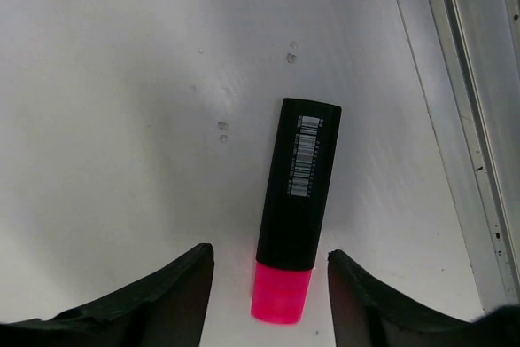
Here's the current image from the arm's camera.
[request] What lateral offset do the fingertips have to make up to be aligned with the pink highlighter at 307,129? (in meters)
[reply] right 0.015
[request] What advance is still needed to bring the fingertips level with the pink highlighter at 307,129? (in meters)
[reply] 0.032
